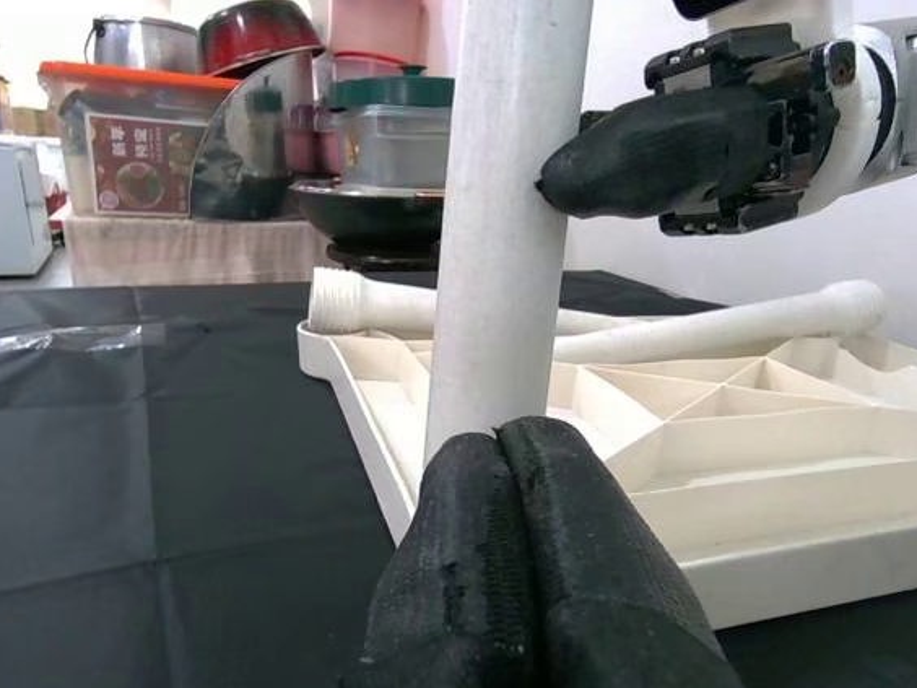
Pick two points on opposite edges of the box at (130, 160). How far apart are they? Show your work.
Physical span ≈ 24.0 cm
Edge pixels: (126, 214), (138, 70)
Span in the image = sqrt((138 - 126)^2 + (214 - 70)^2) = 144 px
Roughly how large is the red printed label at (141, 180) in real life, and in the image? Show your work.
Physical span ≈ 15.9 cm
Edge pixels: (139, 214), (146, 120)
Span in the image = sqrt((146 - 139)^2 + (214 - 120)^2) = 94 px
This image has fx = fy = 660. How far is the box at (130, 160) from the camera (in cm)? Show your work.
Distance from the camera = focal length * physical span / span in the image = 660 * 24.0 / 144 = 110.0 cm
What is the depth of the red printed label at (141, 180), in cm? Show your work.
Distance from the camera = focal length * physical span / span in the image = 660 * 15.9 / 94 = 111.6 cm
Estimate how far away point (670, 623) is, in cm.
6.1
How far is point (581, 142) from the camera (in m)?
0.16
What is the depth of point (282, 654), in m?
0.24
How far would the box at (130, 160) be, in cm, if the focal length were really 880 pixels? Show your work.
Distance from the camera = focal length * physical span / span in the image = 880 * 24.0 / 144 = 146.7 cm
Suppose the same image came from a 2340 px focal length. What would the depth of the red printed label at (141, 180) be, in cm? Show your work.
Distance from the camera = focal length * physical span / span in the image = 2340 * 15.9 / 94 = 395.8 cm
